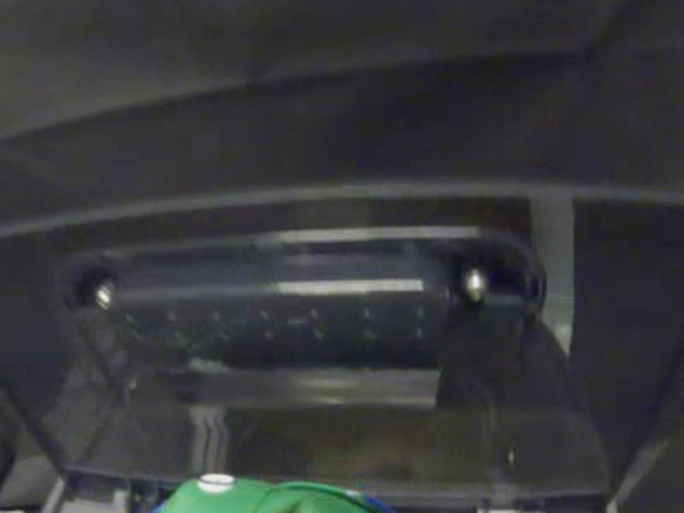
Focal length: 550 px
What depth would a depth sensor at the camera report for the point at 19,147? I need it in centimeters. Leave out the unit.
48
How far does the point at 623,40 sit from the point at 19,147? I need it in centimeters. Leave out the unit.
62
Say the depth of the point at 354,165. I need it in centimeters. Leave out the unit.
53
